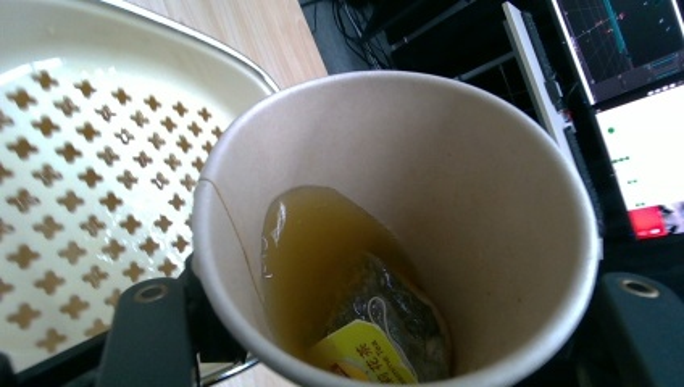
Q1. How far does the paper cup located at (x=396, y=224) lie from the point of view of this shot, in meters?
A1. Roughly 0.138 m from the viewpoint.

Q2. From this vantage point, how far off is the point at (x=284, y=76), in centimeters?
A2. I'd say 38.6 cm.

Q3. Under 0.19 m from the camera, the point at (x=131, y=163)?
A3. Yep

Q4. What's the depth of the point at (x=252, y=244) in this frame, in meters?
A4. Around 0.094 m.

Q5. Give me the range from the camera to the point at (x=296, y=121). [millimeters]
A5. About 96 mm.

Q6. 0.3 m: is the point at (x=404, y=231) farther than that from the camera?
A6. Nope

